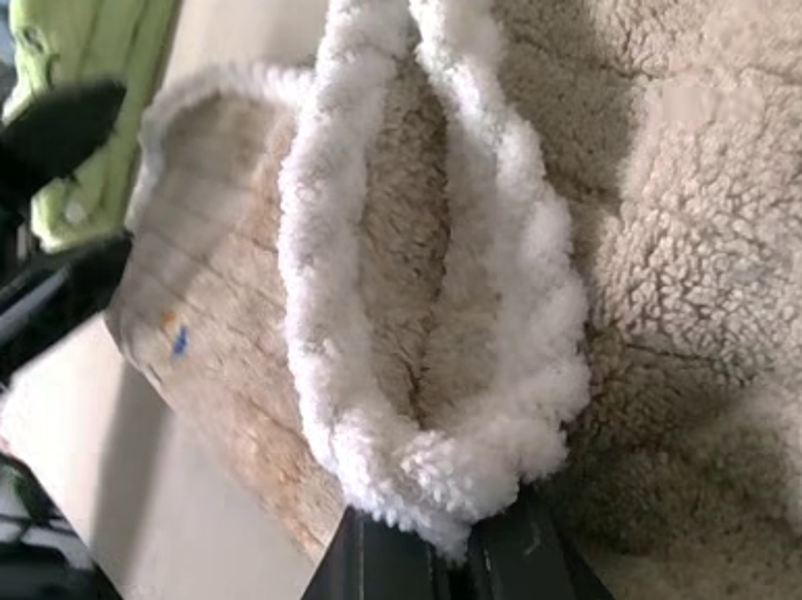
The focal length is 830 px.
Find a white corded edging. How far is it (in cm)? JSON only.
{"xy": [439, 480], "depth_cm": 7.0}
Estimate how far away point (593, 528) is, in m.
0.091
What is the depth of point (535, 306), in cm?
8.4
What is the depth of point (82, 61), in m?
0.404
